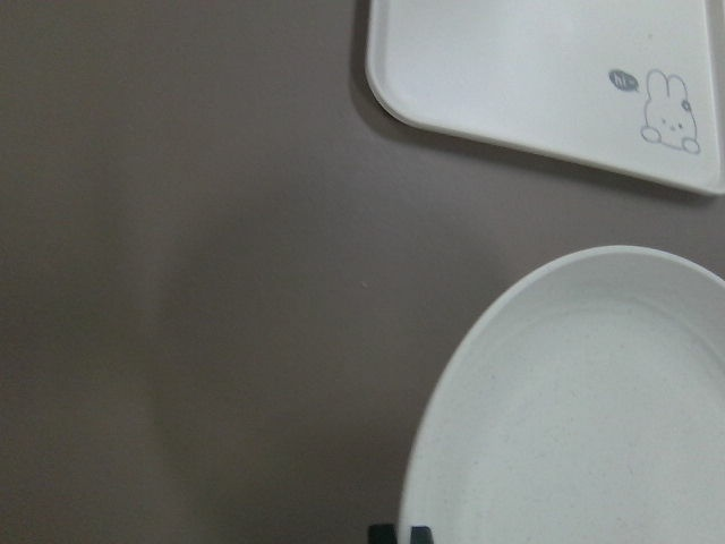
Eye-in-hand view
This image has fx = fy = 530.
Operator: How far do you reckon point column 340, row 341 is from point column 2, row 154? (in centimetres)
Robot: ~17.8 centimetres
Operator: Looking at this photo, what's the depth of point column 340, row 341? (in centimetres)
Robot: ~27.4 centimetres
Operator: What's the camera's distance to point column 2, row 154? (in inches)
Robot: ~9.2 inches
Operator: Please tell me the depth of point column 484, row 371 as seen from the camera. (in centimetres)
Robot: ~18.5 centimetres
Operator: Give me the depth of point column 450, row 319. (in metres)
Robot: ~0.299 metres
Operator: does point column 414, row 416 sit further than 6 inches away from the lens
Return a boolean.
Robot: true
